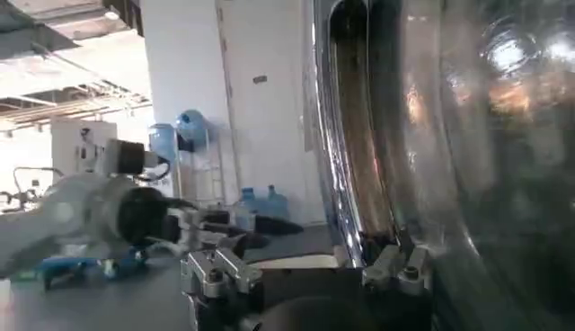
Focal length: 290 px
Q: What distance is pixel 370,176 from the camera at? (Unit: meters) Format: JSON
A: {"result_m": 0.194}
